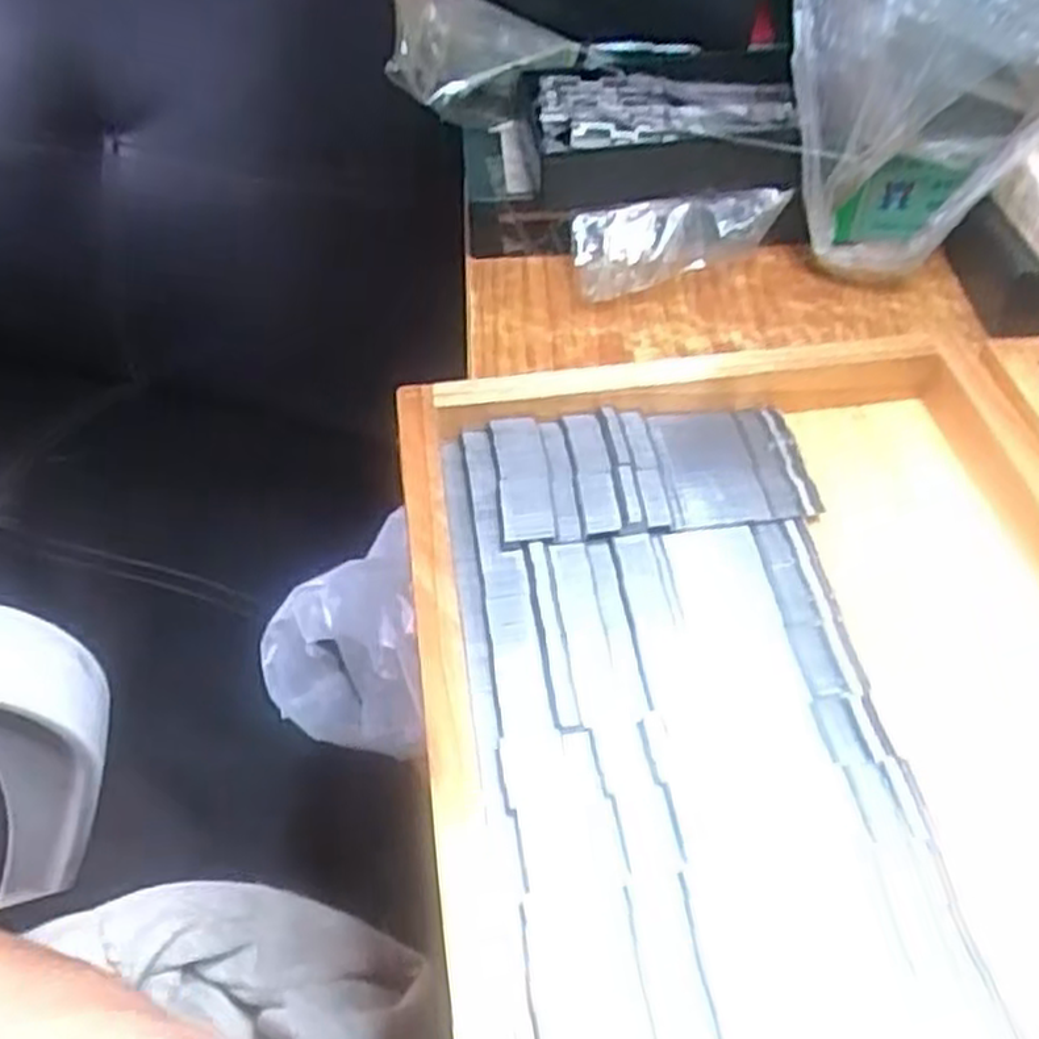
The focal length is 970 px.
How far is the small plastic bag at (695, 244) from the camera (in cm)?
38.8
